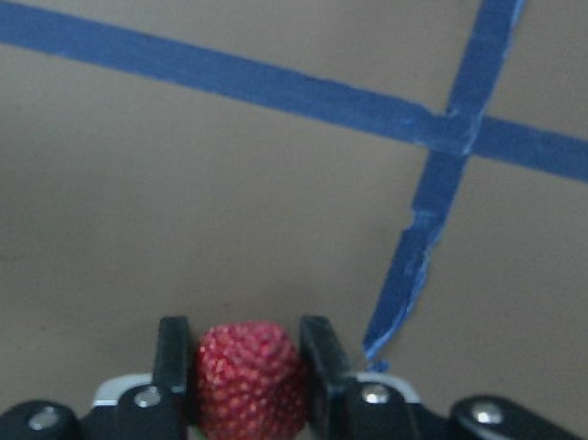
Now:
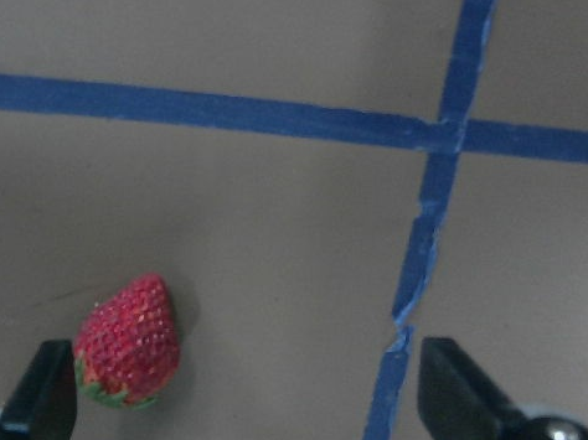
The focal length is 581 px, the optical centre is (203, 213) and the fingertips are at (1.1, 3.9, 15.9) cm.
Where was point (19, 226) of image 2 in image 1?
out of view
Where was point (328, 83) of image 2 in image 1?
[316, 48]
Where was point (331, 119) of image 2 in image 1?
[315, 92]
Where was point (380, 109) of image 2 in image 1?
[376, 88]
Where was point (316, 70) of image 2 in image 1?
[305, 29]
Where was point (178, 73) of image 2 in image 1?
[137, 11]
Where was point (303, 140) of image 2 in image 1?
[279, 114]
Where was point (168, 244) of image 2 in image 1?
[103, 219]
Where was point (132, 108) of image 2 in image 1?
[77, 45]
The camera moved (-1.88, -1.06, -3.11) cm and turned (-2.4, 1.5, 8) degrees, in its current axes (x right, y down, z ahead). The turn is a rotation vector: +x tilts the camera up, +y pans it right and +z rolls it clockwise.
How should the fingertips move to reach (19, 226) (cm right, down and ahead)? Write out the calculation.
Match in image 1: out of view, so can't triangulate
Estimated depth ≈ 17.5 cm
Right of the camera = (x - centre x) * depth / focal length = (19 - 203) * 17.5 / 581 = -5.5 cm
Down from the camera = (y - centre y) * depth / focal length = (226 - 213) * 17.5 / 581 = 0.4 cm
Offset = (right, down, depth) - fingertips = (-5.5, 0.4, 17.5) - (1.1, 3.9, 15.9) = (-6.6, -3.5, 1.6) cm
Between the fingers? no
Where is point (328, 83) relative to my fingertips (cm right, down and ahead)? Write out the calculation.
Match in image 1: (316, 48)
Lens distortion: small
Without the rotation = (316, 48) rotated by (2.4, -1.5, -8) degrees = (276, 9)
Disparity in y = 9 - 83 = -74 px
Pixels from centre = 9 - 213 = -204 px
Depth = (focal length * move down - pixels from centre * move ahead) / disparity = (581 * (-1.06) - (-204) * (-3.11)) / (-74) = (-615.86 - 634.44) / (-74) = -1250.3 / (-74) = 16.9 cm
Right of the camera = (x - centre x) * depth / focal length = (328 - 203) * 16.9 / 581 = 3.6 cm
Down from the camera = (y - centre y) * depth / focal length = (83 - 213) * 16.9 / 581 = -3.8 cm
Offset = (right, down, depth) - fingertips = (3.6, -3.8, 16.9) - (1.1, 3.9, 15.9) = (2.5, -7.7, 1.0) cm
Between the fingers? no
